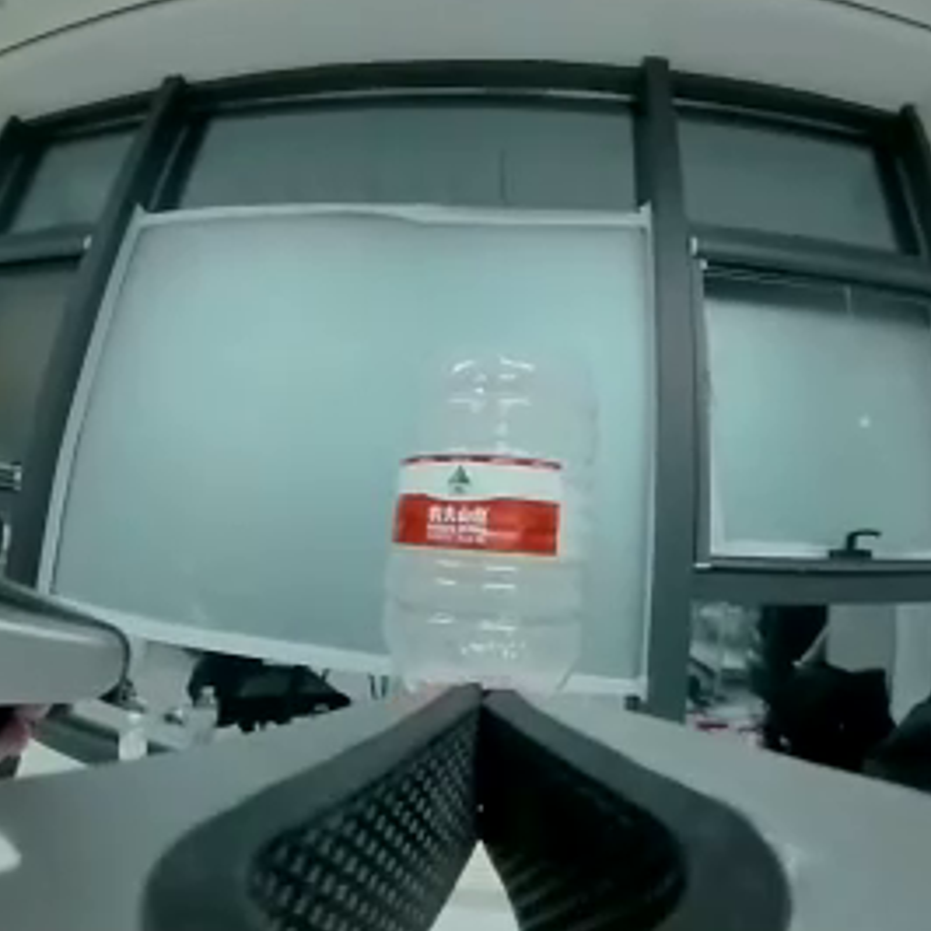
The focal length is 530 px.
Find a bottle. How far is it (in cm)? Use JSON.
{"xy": [495, 484], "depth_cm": 53.2}
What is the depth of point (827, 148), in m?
1.45
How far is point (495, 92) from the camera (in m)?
1.51
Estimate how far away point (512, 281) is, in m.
1.31
